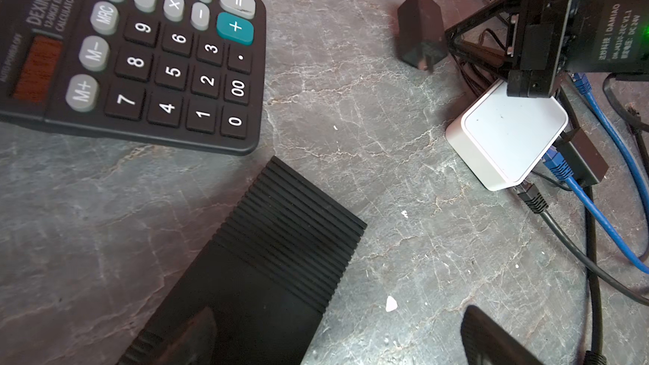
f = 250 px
Where does the calculator sit, left or right, with respect to the gripper? Tell me briefly. -> To center on the calculator, the arm must translate left.
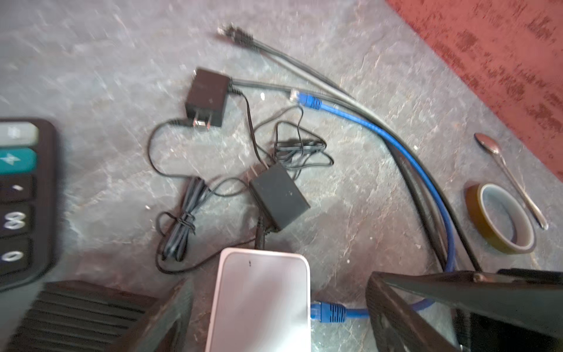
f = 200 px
Where does the tape roll sit, left or right, with respect to the gripper? Tell me briefly. -> To center on the tape roll, the arm must translate right.
